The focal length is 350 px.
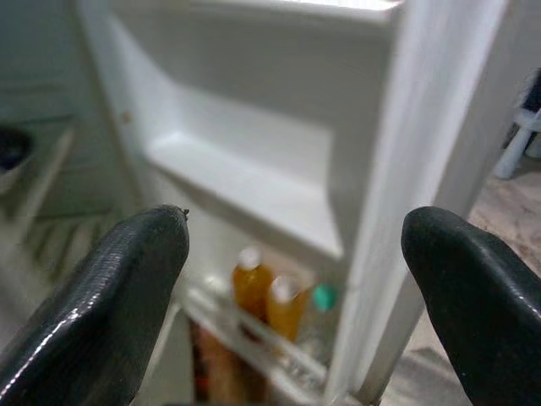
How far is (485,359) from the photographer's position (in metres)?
0.068

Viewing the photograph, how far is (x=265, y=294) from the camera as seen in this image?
0.541 metres

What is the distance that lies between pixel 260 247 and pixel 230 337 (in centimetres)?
17.5

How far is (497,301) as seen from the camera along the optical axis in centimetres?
6.4

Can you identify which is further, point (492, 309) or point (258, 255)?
point (258, 255)

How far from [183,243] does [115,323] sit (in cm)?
4.1

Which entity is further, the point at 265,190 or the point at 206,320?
the point at 206,320

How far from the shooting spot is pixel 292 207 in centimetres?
40.1

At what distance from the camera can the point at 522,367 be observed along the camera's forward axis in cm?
6.0

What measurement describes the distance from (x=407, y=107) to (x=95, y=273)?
223mm

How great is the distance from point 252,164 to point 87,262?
393 mm

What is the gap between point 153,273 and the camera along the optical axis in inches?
3.09

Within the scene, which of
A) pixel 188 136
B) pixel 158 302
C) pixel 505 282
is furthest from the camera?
pixel 188 136

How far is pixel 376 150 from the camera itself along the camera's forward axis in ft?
0.836

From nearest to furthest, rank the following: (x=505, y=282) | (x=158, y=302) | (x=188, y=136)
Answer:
1. (x=505, y=282)
2. (x=158, y=302)
3. (x=188, y=136)

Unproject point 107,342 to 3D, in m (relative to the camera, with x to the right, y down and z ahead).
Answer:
(-0.030, 0.025, 0.062)

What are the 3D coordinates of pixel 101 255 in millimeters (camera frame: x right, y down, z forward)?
(-34, 10, 68)

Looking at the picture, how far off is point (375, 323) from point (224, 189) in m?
0.242

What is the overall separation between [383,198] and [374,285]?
0.118 m

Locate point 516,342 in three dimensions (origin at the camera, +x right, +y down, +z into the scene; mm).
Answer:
(43, 25, 61)

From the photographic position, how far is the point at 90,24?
377 mm

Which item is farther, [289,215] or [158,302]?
[289,215]

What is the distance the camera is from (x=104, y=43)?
0.393 meters
